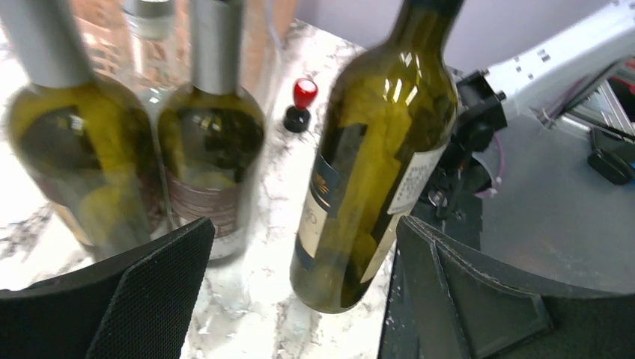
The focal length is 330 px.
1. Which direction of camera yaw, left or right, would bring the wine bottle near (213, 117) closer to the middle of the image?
left
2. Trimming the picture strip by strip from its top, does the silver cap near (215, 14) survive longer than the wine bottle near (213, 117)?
no
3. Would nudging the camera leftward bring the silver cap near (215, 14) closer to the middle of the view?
yes
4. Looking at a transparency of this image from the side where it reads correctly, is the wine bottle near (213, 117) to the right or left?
left
